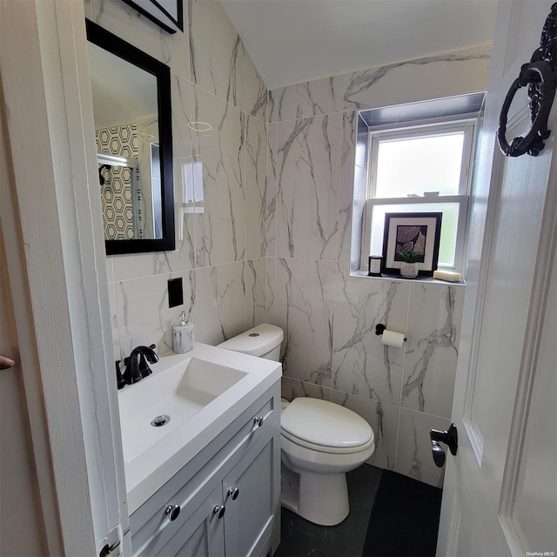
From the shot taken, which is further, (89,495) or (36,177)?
(89,495)

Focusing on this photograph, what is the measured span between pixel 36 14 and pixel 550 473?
2.57 ft

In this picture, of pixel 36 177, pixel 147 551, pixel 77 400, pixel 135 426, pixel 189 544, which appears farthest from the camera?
pixel 135 426

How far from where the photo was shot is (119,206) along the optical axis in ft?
3.68

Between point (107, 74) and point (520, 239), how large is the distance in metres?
1.28

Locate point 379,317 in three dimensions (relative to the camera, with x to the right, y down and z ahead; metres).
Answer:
(0.57, 0.22, 1.74)

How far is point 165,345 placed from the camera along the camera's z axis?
1353mm

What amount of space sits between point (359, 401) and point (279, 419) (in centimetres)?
75

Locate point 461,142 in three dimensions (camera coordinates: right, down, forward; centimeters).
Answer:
(102, -76, 171)

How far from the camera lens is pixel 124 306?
3.82 feet

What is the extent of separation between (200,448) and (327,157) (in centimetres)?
155

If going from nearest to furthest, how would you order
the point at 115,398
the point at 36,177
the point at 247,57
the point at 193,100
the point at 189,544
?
the point at 36,177 < the point at 115,398 < the point at 189,544 < the point at 193,100 < the point at 247,57

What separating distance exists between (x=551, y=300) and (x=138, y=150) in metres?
1.28

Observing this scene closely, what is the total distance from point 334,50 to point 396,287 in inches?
49.7

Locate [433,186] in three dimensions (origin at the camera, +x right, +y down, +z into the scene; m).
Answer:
(0.91, -0.54, 1.79)

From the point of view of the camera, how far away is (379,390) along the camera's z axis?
179 centimetres

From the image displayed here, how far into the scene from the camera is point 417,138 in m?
1.81

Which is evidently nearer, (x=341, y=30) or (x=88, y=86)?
(x=88, y=86)

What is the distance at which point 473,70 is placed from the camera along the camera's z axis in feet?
4.59

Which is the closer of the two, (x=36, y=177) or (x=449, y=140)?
(x=36, y=177)

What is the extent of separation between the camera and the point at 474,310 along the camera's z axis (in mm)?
678

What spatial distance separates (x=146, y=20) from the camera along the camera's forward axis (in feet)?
3.71

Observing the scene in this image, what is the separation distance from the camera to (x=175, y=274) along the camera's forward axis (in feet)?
4.47
